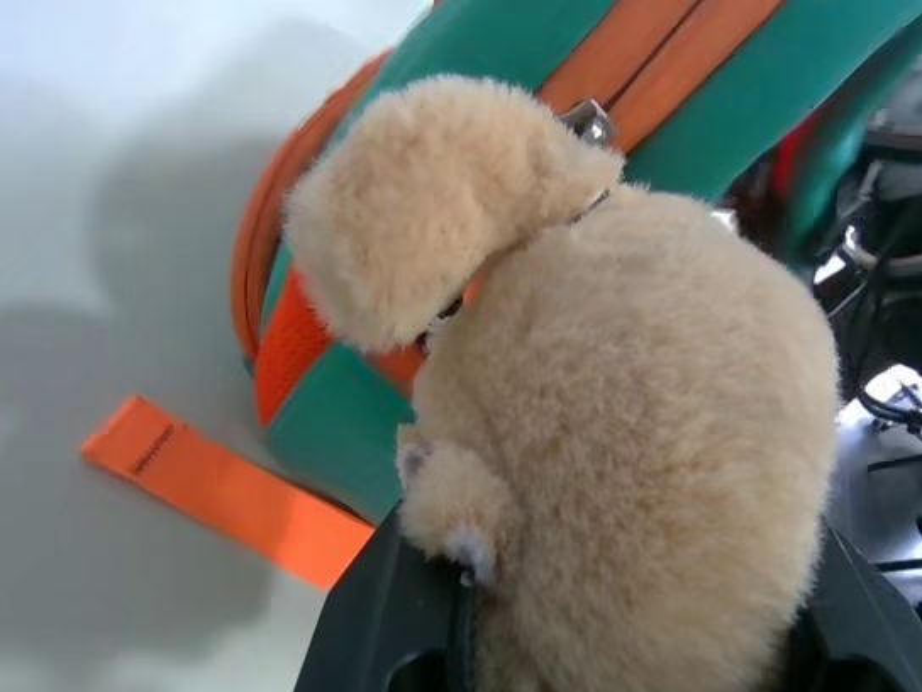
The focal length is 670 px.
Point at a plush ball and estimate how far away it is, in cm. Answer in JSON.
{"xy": [626, 545], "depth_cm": 6.1}
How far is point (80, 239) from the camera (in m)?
0.234
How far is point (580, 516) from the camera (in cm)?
6.4
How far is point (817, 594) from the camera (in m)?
0.064
